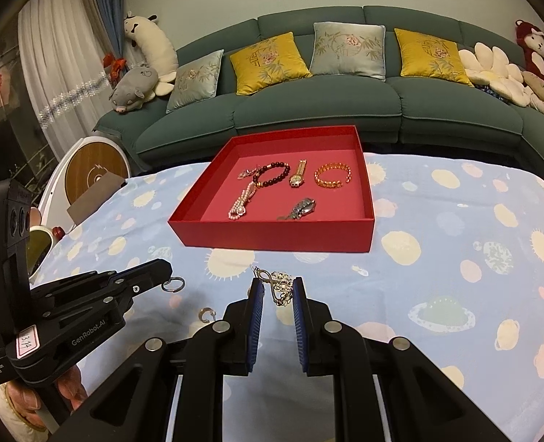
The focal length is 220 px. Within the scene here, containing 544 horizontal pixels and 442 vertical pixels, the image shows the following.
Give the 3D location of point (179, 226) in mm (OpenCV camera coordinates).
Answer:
(-116, 7, 262)

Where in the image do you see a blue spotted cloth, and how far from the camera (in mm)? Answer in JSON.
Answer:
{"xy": [458, 244], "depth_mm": 189}

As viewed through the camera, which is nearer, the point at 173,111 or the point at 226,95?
the point at 226,95

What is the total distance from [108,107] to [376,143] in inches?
69.03

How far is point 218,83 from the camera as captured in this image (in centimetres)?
122.4

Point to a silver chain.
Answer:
(282, 286)

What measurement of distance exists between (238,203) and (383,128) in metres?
0.734

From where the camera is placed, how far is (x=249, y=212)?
0.315m

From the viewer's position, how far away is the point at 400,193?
0.270m

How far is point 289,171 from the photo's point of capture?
0.367 meters

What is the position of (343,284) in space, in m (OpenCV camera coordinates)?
(0.069, 0.061, 0.202)

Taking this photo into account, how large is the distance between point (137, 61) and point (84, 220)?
1833 mm

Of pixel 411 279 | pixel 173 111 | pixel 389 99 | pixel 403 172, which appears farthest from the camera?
pixel 173 111

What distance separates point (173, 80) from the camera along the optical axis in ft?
4.227

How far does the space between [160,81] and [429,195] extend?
173.3cm

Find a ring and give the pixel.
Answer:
[173,283]

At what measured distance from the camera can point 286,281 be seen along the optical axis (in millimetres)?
131

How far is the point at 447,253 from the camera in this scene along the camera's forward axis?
188 millimetres

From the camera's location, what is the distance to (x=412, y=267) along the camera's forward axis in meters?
0.192

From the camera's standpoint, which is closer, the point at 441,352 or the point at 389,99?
the point at 441,352
